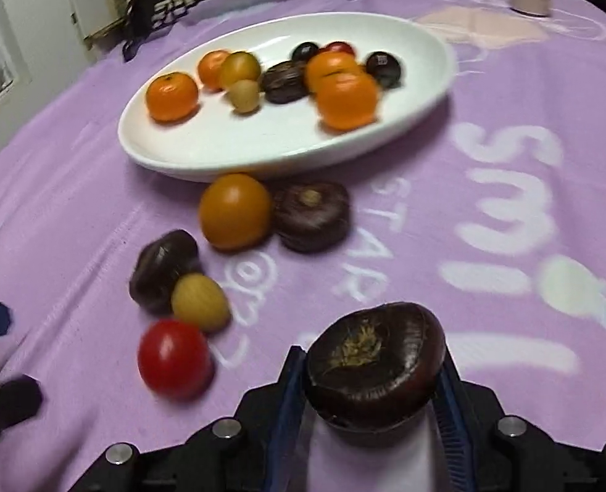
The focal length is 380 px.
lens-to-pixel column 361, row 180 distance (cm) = 21.0
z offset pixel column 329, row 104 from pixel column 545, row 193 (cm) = 4.3
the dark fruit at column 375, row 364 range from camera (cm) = 9.6
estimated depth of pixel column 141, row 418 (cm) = 14.2
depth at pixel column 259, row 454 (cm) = 7.3
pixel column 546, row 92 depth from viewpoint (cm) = 23.9
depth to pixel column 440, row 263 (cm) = 16.3
